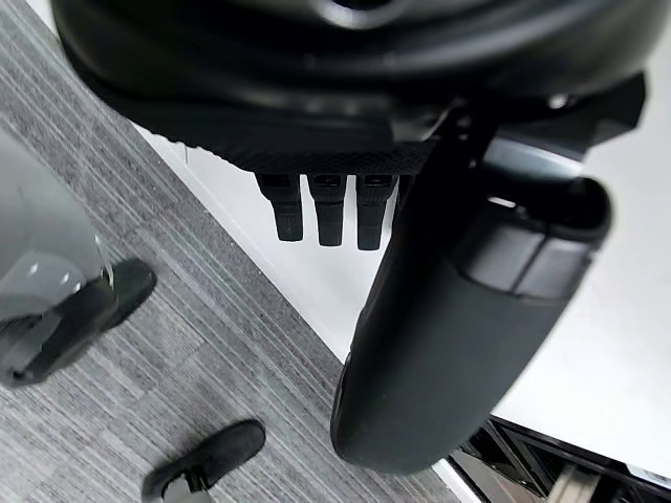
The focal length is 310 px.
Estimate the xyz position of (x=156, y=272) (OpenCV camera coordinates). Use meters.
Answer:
(-0.321, 0.010, 0.518)

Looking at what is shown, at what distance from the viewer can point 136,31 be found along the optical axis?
41 mm

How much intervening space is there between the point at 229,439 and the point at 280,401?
0.10 m

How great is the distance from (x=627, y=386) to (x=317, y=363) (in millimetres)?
515

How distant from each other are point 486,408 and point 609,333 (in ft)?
0.40

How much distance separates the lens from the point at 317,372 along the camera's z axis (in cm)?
61.1

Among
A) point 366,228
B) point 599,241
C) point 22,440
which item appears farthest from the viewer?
point 22,440

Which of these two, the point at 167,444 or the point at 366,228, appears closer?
the point at 366,228

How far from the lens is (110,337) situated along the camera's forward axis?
48.7cm

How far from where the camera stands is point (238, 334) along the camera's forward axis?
559mm

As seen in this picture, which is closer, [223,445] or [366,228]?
[366,228]

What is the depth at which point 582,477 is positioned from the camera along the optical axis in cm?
25.2

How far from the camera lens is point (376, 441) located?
67 mm

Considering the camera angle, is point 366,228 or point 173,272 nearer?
point 366,228

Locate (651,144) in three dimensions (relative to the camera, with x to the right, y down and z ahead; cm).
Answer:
(8.6, -3.5, 8.9)

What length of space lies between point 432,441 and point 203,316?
54.8 centimetres

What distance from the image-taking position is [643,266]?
113mm

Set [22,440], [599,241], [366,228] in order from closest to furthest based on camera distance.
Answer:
[599,241], [366,228], [22,440]

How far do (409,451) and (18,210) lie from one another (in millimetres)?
201

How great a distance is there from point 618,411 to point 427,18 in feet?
0.74

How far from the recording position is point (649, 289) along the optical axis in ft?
0.39

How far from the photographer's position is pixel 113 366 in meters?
0.49

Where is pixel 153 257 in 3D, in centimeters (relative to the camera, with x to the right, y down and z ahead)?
(-32.7, -1.6, 51.8)
